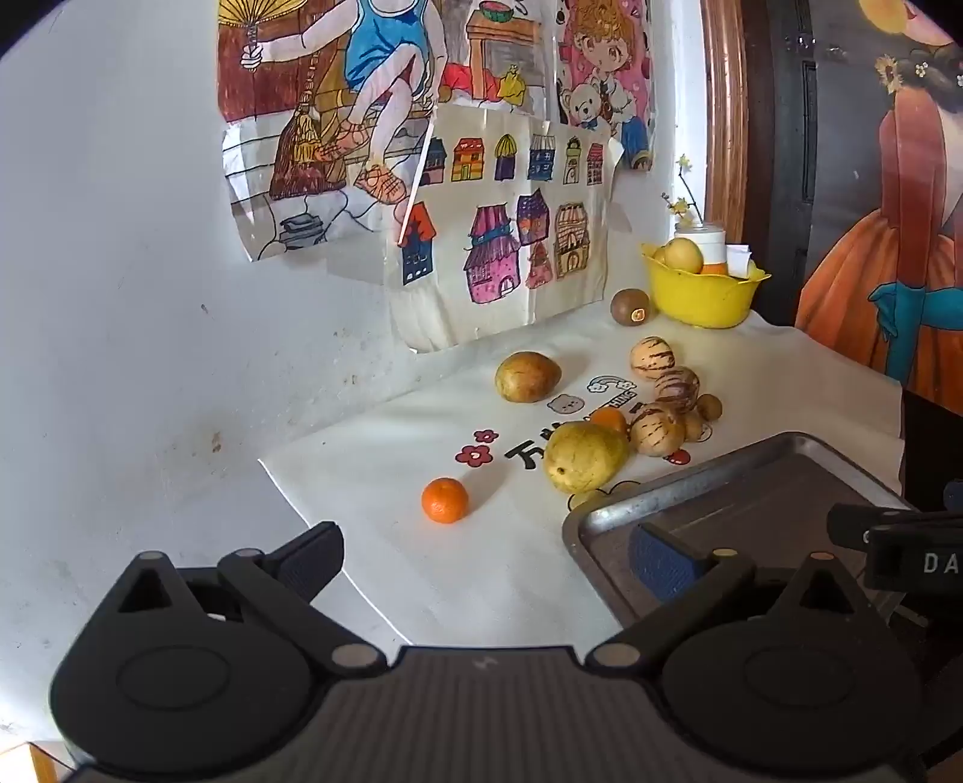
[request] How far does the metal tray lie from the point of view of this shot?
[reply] approximately 32.0 cm
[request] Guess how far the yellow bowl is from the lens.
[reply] approximately 58.5 cm
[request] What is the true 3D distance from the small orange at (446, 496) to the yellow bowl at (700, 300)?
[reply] approximately 49.5 cm
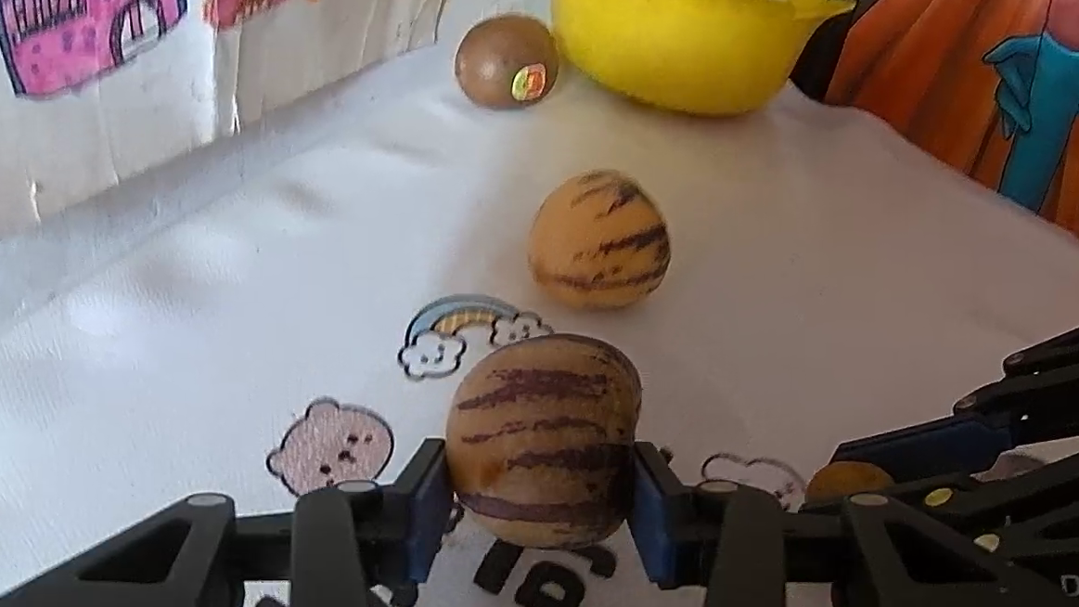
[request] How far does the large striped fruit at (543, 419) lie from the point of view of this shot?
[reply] approximately 13.4 cm
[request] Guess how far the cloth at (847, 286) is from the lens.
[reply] approximately 31.6 cm
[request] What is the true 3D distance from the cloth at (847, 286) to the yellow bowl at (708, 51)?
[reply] approximately 16.2 cm
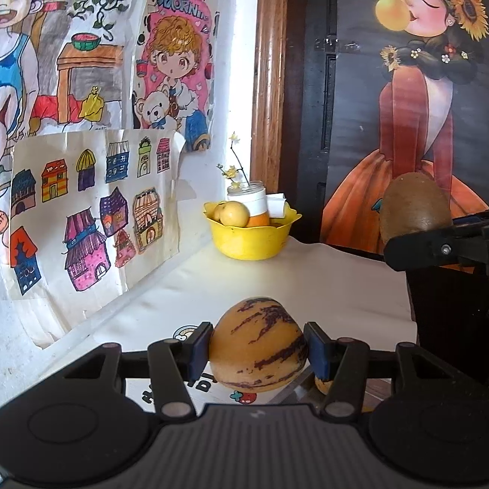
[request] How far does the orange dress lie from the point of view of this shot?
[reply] approximately 88.2 cm
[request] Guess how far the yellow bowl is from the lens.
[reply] approximately 57.1 cm
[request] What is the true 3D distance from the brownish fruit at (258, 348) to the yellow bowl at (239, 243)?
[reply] approximately 45.7 cm
